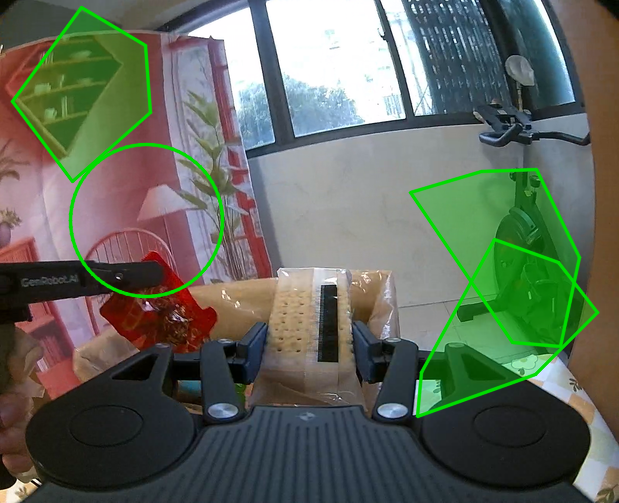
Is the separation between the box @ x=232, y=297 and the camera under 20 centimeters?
Nope
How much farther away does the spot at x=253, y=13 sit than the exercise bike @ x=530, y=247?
It's 51.0 centimeters deeper.
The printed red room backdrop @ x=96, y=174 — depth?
Approximately 83.5 centimeters.
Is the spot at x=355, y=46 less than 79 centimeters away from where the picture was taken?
Nope
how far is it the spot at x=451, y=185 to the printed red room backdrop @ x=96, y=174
It comes to 165.0 centimeters.
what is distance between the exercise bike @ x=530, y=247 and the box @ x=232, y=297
They're about 113.3 centimeters apart.
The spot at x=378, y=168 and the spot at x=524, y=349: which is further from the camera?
The farther one is the spot at x=378, y=168.
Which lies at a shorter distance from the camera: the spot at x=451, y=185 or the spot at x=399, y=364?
The spot at x=399, y=364 is the nearer one.
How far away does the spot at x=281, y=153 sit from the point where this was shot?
153.5 centimeters from the camera.
